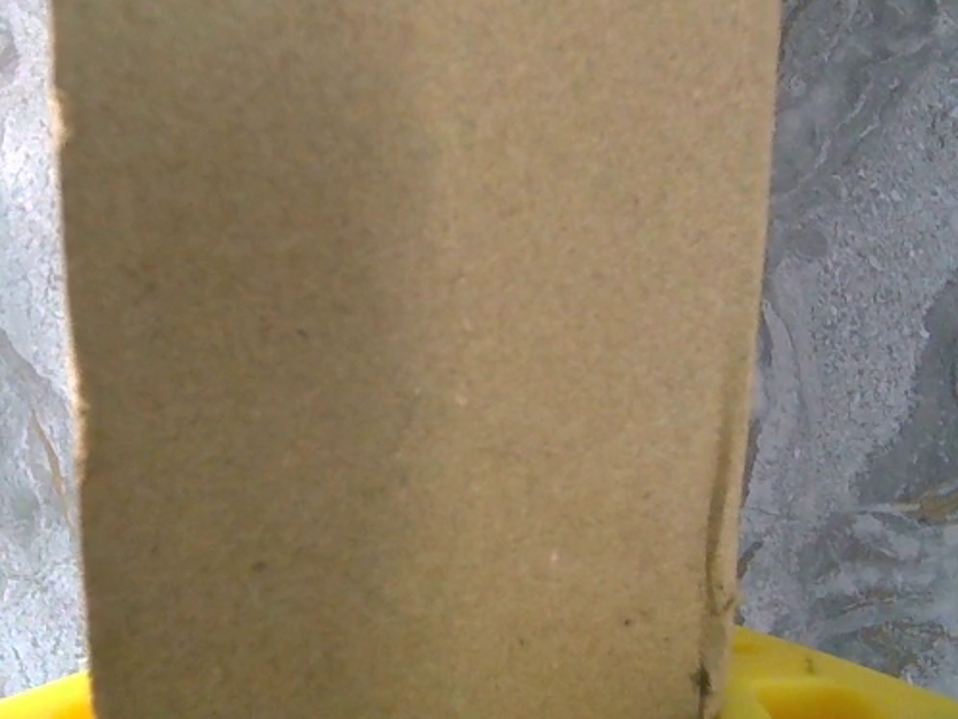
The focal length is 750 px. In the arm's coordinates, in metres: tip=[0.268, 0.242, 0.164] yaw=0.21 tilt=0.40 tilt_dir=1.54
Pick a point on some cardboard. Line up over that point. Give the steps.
Cardboard: at (414, 172)
Where the gripper would land: (457, 650)
Offset right in the image ≈ -0.005 m
Offset up in the image ≈ 0.051 m
Image right, in the arm's axes = (cos(yaw), sin(yaw)) = (cos(0.21), sin(0.21)) = (0.978, 0.208)
Image up, in the arm's axes = (-sin(yaw), cos(yaw)) = (-0.208, 0.978)
Move = offset right · image right + offset up · image up = -0.005 · (0.978, 0.208) + 0.051 · (-0.208, 0.978) = (-0.015, 0.049) m
New position = tip + move = (0.268, 0.242) + (-0.015, 0.049) = (0.253, 0.291) m
Distance to move = √((-0.015)² + 0.049²) = 0.051 m
Lined up to begin with (within 0.02 m)? 0.051 ≥ 0.02, so no
